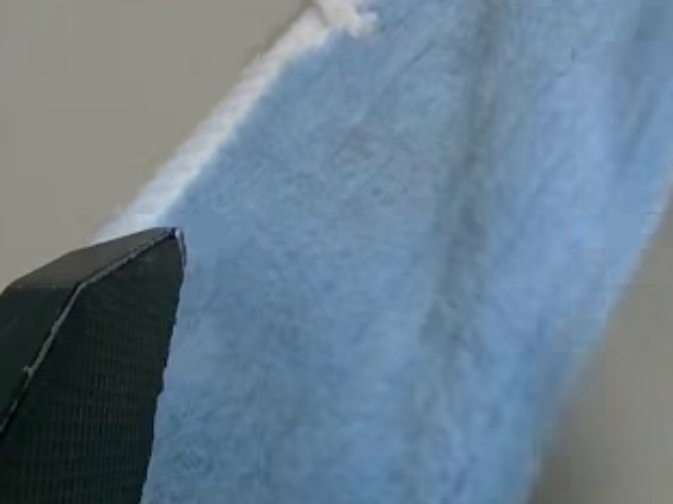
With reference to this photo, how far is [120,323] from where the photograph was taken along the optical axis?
0.281 feet

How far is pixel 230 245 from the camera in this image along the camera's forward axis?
17.8 centimetres

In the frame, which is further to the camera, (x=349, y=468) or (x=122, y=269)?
(x=349, y=468)

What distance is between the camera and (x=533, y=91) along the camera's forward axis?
0.605 feet

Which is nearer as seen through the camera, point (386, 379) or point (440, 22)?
point (386, 379)

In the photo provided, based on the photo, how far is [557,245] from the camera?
16.4 cm

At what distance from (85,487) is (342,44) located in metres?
0.16

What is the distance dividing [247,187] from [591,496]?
0.313ft

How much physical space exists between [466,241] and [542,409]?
36 millimetres

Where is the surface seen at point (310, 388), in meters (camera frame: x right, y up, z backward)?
(-0.004, -0.023, -0.151)

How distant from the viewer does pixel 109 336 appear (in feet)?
0.27

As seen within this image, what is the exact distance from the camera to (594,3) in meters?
0.20

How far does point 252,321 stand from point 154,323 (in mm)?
67

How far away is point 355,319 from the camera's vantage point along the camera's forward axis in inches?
6.31

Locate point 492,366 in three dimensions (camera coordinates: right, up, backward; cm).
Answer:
(2.7, -2.0, -15.1)

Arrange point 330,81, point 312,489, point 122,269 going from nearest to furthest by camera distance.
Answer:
point 122,269 < point 312,489 < point 330,81

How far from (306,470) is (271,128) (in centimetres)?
8.7

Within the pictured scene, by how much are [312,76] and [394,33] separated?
2.4 cm

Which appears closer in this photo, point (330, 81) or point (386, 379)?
point (386, 379)

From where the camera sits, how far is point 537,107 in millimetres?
182

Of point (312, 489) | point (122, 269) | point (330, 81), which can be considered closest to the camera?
point (122, 269)

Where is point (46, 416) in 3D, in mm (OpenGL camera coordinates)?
(-23, -13, -70)

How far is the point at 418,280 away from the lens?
6.46 inches
